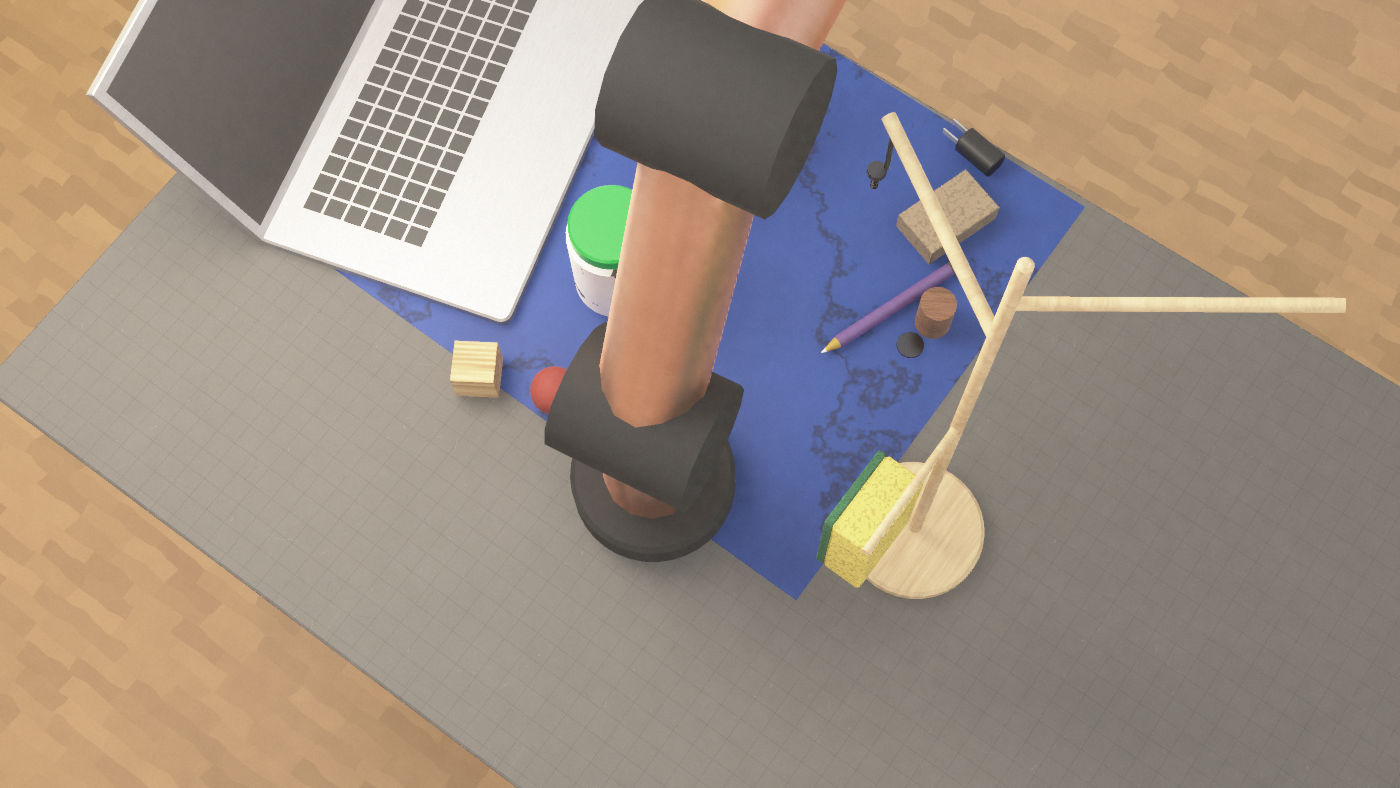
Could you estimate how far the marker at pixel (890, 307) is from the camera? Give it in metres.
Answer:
Roughly 1.35 m.
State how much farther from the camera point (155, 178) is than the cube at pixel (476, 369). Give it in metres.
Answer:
Roughly 1.10 m.
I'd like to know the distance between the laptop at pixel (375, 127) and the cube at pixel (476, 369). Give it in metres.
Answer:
Roughly 0.26 m.
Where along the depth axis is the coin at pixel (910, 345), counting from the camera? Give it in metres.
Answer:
Roughly 1.35 m.
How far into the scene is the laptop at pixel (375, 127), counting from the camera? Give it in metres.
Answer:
Roughly 1.41 m.
